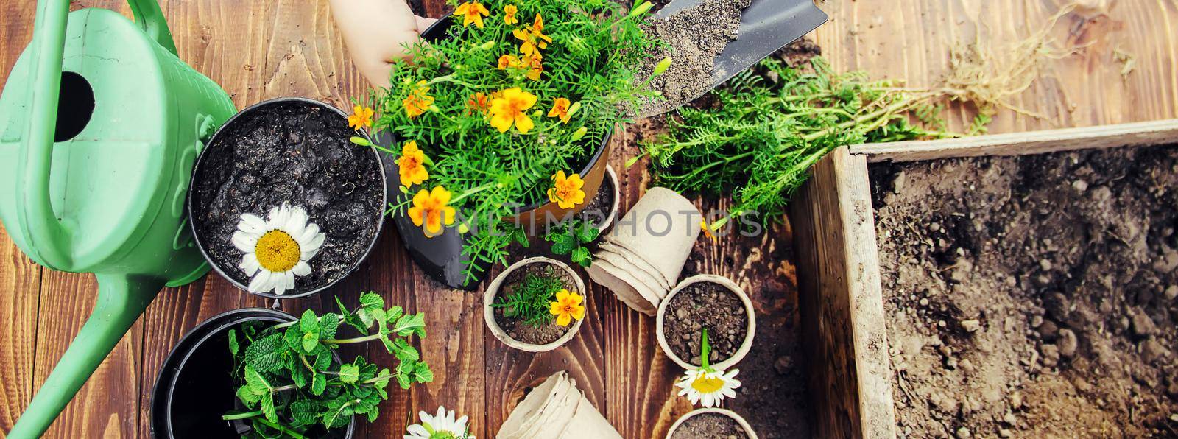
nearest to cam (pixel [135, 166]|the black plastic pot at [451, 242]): pixel [135, 166]
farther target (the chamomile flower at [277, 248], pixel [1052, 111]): pixel [1052, 111]
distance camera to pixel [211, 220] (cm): 39
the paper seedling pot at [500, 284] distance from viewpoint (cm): 44
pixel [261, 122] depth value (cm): 40
